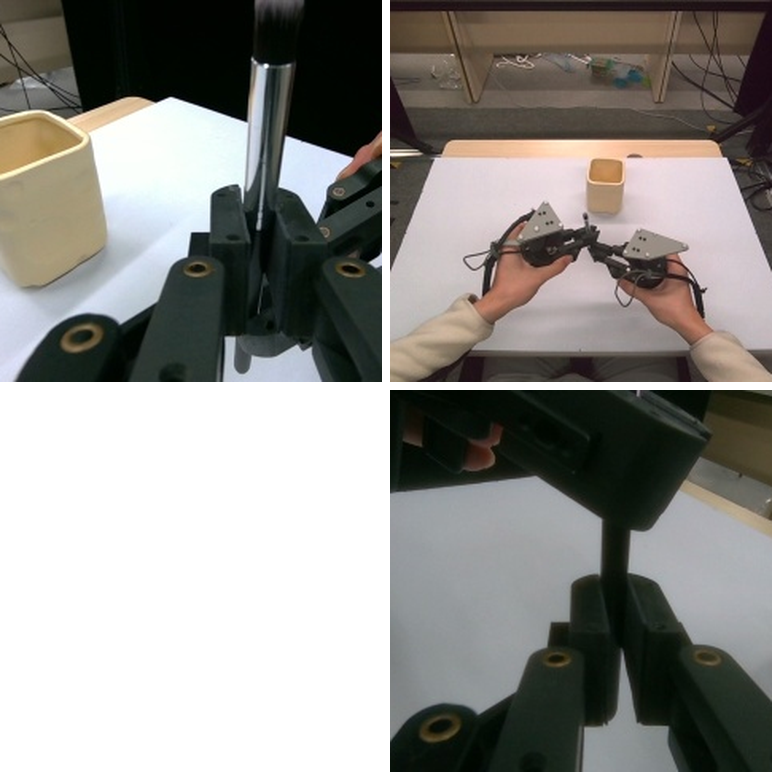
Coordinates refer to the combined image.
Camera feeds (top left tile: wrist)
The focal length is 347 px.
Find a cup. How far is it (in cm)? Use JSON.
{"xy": [22, 207], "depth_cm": 22.1}
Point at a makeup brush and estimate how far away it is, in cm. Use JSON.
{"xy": [268, 96], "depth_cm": 7.1}
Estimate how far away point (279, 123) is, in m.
0.07
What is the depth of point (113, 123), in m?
0.51
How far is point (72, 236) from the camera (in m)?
0.27
